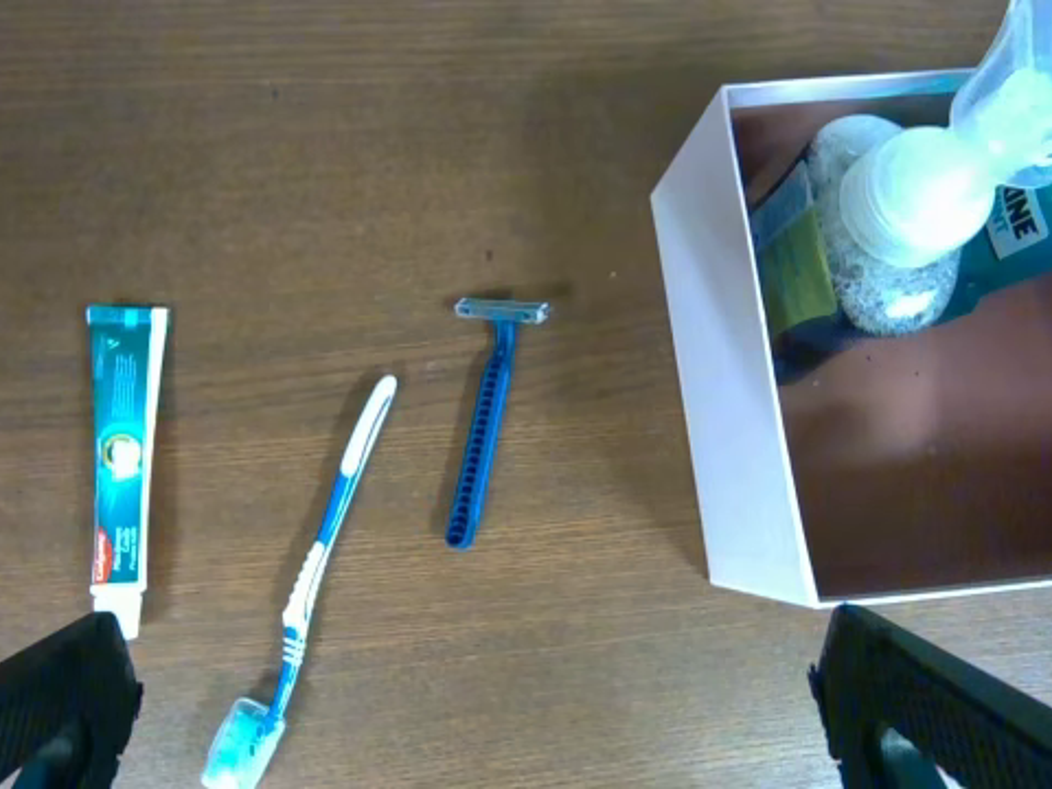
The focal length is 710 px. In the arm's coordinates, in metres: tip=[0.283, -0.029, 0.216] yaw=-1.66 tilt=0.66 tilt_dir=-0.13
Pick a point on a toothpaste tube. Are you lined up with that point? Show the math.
Toothpaste tube: at (121, 470)
Where the gripper would land if it went straight down: (460, 573)
Gap right in the picture ≈ -0.143 m
Gap up in the picture ≈ 0.041 m
Picture right, in the arm's axes = (cos(yaw), sin(yaw)) = (cos(-1.66), sin(-1.66)) = (-0.089, -0.996)
Picture up, in the arm's axes = (-sin(yaw), cos(yaw)) = (0.996, -0.089)
Move = gap right · picture right + gap up · picture up = -0.143 · (-0.089, -0.996) + 0.041 · (0.996, -0.089) = (0.054, 0.139) m
Target = tip + move = (0.283, -0.029) + (0.054, 0.139) = (0.337, 0.110) m
Length of the move = √(0.054² + 0.139²) = 0.149 m
Lined up (within 0.02 m)? 0.149 ≥ 0.02, so no
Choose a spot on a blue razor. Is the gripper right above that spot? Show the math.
Blue razor: at (481, 417)
Where the gripper would land if it went straight down: (460, 573)
Gap right in the picture ≈ 0.008 m
Gap up in the picture ≈ 0.069 m
Picture right, in the arm's axes = (cos(yaw), sin(yaw)) = (cos(-1.66), sin(-1.66)) = (-0.089, -0.996)
Picture up, in the arm's axes = (-sin(yaw), cos(yaw)) = (0.996, -0.089)
Move = gap right · picture right + gap up · picture up = 0.008 · (-0.089, -0.996) + 0.069 · (0.996, -0.089) = (0.068, -0.014) m
Target = tip + move = (0.283, -0.029) + (0.068, -0.014) = (0.351, -0.043) m
Length of the move = √(0.068² + (-0.014)²) = 0.069 m
Lined up (within 0.02 m)? 0.069 ≥ 0.02, so no
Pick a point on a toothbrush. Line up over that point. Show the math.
Toothbrush: at (316, 579)
Where the gripper would land if it went straight down: (460, 573)
Gap right in the picture ≈ -0.062 m
Gap up in the picture ≈ -0.004 m
Picture right, in the arm's axes = (cos(yaw), sin(yaw)) = (cos(-1.66), sin(-1.66)) = (-0.089, -0.996)
Picture up, in the arm's axes = (-sin(yaw), cos(yaw)) = (0.996, -0.089)
Move = gap right · picture right + gap up · picture up = -0.062 · (-0.089, -0.996) + (-0.004) · (0.996, -0.089) = (0.002, 0.062) m
Target = tip + move = (0.283, -0.029) + (0.002, 0.062) = (0.285, 0.033) m
Length of the move = √(0.002² + 0.062²) = 0.062 m
Lined up already (within 0.02 m)? 0.062 ≥ 0.02, so no
